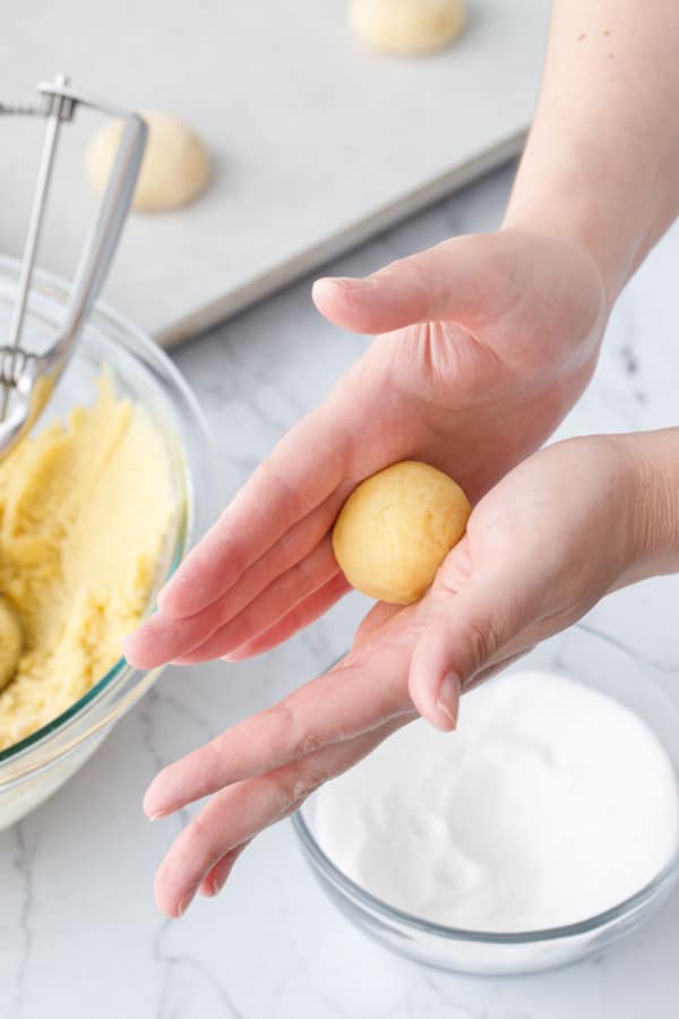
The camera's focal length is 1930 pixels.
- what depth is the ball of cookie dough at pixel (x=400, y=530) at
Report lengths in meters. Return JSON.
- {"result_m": 0.515}
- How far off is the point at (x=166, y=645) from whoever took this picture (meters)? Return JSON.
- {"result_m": 0.486}
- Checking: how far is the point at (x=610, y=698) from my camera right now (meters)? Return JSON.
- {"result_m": 0.567}
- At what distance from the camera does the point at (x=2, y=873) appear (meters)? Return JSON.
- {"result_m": 0.563}
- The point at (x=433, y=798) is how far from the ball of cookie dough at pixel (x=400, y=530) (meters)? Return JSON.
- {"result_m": 0.084}
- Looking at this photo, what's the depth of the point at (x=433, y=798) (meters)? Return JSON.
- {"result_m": 0.548}
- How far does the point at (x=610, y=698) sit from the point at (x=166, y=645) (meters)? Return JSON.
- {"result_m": 0.149}
